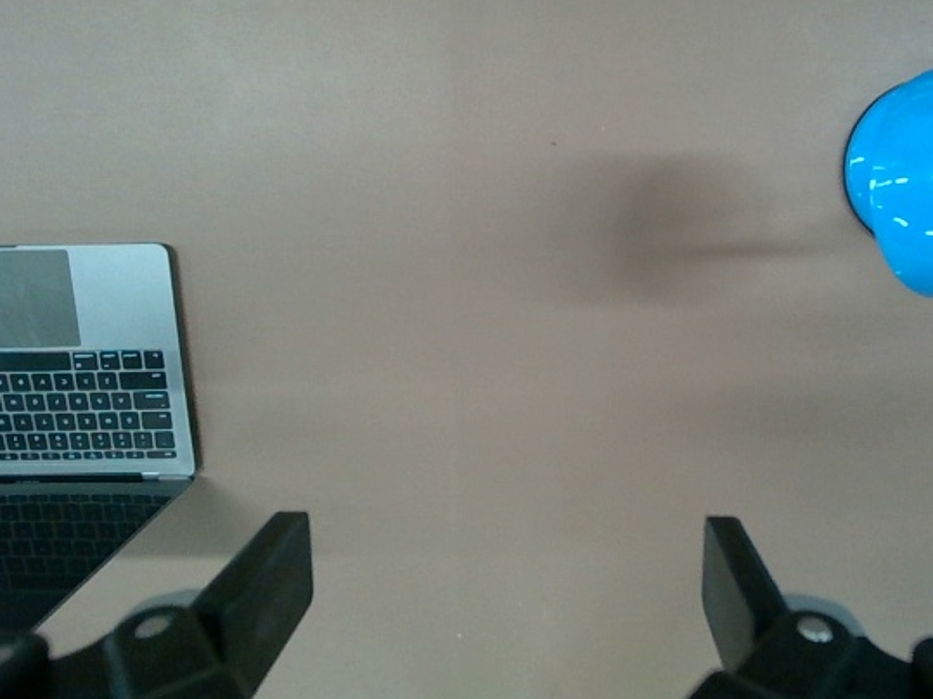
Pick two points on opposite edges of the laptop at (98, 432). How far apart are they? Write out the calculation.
Real span ≈ 25.7 cm
Opposite edges: (98, 246), (98, 568)
Apparent span = 568 − 246 = 322 px
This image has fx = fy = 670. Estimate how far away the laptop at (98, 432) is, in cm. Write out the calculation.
Distance from the camera = focal length × real span / apparent span = 670 × 25.7 / 322 = 53.5 cm
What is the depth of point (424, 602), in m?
0.627
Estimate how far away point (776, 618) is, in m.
0.111
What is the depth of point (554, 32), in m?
0.541
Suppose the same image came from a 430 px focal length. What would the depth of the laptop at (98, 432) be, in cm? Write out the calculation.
Distance from the camera = focal length × real span / apparent span = 430 × 25.7 / 322 = 34.3 cm
